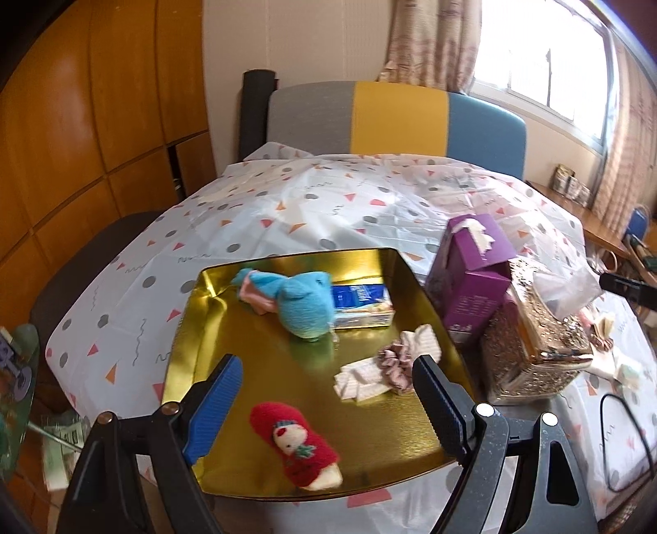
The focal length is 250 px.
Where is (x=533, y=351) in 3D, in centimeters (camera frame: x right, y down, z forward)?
(18.9, 5.8, 16.7)

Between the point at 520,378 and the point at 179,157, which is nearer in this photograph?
the point at 520,378

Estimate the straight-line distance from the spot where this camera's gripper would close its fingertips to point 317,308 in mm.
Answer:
111

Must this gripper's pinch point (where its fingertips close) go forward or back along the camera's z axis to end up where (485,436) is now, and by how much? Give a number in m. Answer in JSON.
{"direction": "back", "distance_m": 0.075}

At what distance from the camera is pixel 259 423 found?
19.7cm

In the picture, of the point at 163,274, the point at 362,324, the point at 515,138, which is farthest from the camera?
the point at 515,138

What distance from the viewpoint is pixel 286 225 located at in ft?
1.60

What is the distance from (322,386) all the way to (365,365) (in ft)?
0.17

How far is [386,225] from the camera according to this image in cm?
49.8

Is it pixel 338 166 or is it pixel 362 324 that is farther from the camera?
pixel 338 166

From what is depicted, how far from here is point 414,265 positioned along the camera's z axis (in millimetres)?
404

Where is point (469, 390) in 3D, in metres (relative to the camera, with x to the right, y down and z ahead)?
(0.126, 0.091, 0.182)

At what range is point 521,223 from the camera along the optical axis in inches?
18.03

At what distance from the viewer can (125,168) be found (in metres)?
0.71

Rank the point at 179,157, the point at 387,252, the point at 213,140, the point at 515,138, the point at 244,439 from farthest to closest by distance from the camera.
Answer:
the point at 213,140
the point at 179,157
the point at 515,138
the point at 387,252
the point at 244,439

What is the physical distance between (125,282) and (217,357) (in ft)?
1.03

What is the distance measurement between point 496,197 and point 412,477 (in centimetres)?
70.0

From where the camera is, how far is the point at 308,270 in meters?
0.35

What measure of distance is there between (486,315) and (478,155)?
88.6cm

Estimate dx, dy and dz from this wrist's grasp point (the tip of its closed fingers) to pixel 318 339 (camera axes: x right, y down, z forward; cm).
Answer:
(-0.9, 2.6, 16.1)

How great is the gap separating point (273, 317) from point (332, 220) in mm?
247

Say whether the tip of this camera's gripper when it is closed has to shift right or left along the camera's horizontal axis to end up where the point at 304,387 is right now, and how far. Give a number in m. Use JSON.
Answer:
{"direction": "left", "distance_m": 0.022}

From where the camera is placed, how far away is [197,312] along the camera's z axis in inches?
11.57

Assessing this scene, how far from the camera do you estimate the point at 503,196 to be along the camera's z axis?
0.54 m

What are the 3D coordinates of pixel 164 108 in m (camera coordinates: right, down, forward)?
(-0.784, -0.861, 0.794)

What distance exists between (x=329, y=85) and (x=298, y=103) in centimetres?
15.6

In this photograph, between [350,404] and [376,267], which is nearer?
[350,404]
